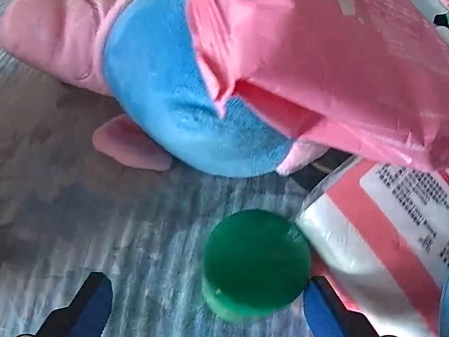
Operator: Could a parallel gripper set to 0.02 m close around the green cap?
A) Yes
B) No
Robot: B
